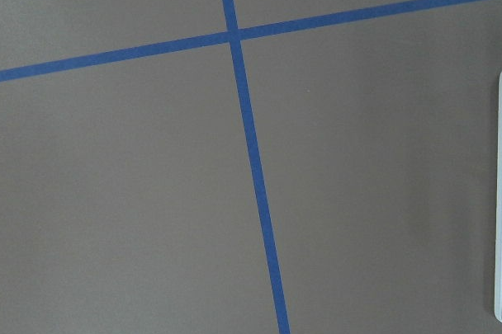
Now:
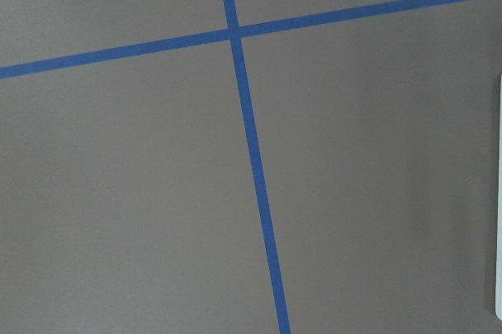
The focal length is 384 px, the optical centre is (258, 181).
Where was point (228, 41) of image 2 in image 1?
[227, 44]
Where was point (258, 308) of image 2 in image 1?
[257, 309]
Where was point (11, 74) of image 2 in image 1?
[11, 77]
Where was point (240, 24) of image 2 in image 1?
[239, 26]
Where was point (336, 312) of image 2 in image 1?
[335, 313]
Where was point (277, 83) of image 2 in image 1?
[276, 85]
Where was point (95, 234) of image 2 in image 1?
[95, 236]
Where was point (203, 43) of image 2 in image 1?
[203, 45]
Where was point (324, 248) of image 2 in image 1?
[323, 250]
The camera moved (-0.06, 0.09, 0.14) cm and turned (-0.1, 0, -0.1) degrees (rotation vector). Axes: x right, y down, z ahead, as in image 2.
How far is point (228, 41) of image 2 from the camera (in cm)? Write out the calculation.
Same point in image 1: (227, 44)
Lens distortion: small
Corrected for the turn = (227, 44) rotated by (0.1, 0, 0.1) degrees = (227, 43)
Parallax in y = 43 - 41 = 2 px, too small to triangulate
Estimated depth ≈ 35.0 cm
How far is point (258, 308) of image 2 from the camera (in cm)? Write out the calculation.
Same point in image 1: (257, 309)
Lens distortion: small
Corrected for the turn = (257, 309) rotated by (0.1, 0, 0.1) degrees = (257, 308)
Parallax in x = 257 - 258 = -1 px, too small to triangulate
Estimated depth ≈ 36.3 cm
